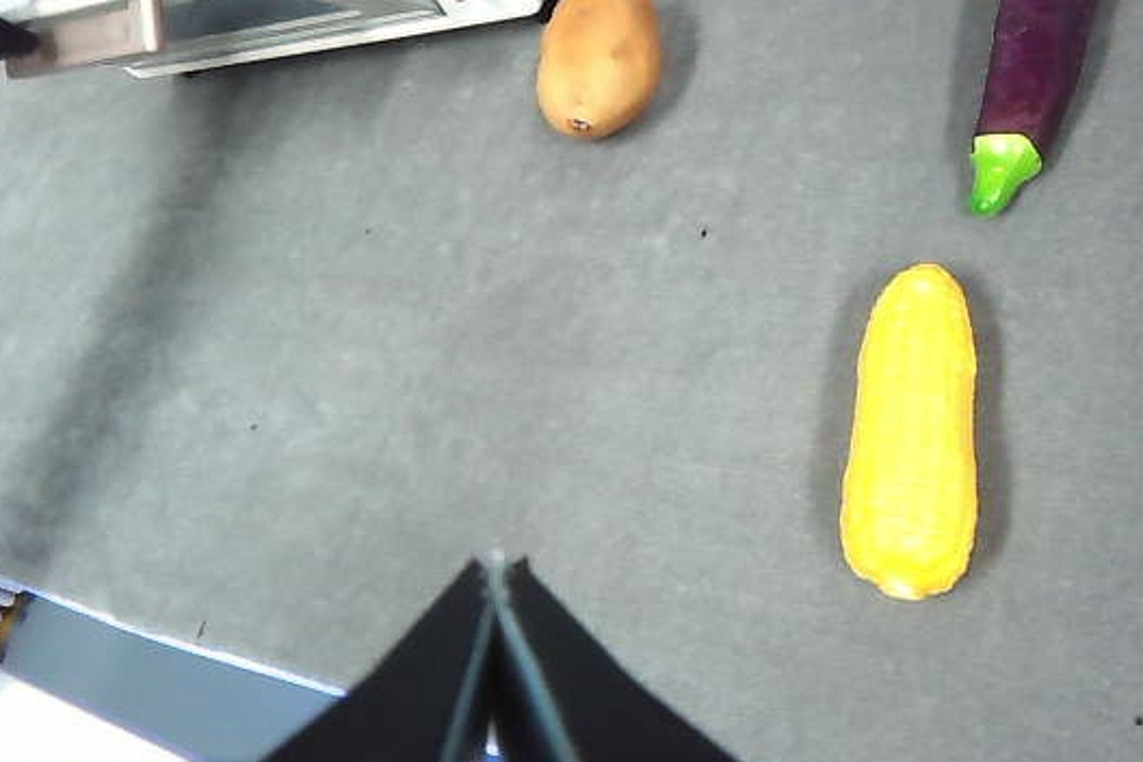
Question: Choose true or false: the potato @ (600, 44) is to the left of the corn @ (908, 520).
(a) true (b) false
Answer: a

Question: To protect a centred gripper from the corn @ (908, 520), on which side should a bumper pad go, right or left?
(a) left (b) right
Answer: b

